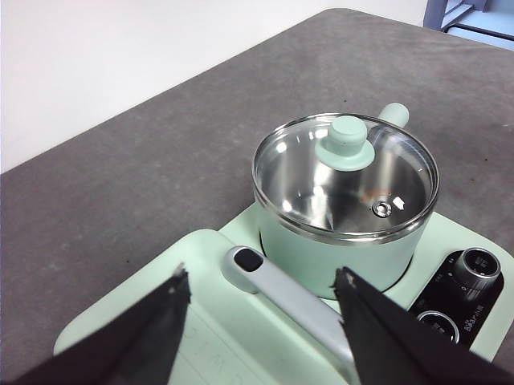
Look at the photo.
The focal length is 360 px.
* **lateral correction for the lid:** right
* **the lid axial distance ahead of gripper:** 7.2 inches
